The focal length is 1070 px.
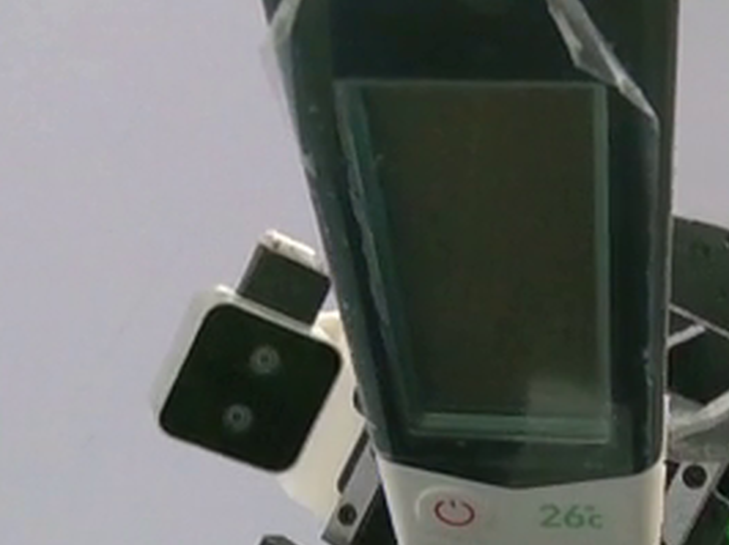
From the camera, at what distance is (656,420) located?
9.7cm

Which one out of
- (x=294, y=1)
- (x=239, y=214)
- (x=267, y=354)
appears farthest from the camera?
(x=239, y=214)

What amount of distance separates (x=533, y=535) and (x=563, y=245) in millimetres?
37

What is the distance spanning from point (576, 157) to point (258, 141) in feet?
2.551

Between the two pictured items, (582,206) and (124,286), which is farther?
(124,286)

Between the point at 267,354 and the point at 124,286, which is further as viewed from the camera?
the point at 124,286

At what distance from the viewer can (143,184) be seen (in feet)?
2.865

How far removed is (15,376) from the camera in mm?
905

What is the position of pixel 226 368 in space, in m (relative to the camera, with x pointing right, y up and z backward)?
(-0.037, -0.027, -0.303)

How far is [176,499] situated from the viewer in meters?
0.869

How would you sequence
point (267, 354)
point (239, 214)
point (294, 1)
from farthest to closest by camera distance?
point (239, 214) → point (267, 354) → point (294, 1)

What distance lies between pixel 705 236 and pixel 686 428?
0.111 metres

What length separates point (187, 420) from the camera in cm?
30.2

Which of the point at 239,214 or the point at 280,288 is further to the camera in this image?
the point at 239,214

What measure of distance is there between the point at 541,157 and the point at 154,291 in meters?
0.810

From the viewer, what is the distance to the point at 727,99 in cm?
75.5

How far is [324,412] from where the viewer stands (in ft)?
1.009

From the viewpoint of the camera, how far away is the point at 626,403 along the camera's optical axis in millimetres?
95

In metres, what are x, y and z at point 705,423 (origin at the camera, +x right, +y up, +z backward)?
(0.078, -0.034, -0.237)

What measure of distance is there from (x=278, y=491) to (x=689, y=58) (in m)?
0.449

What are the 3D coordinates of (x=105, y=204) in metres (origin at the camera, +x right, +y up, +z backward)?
(-0.193, 0.049, -0.882)

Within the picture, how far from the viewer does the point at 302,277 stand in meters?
0.311
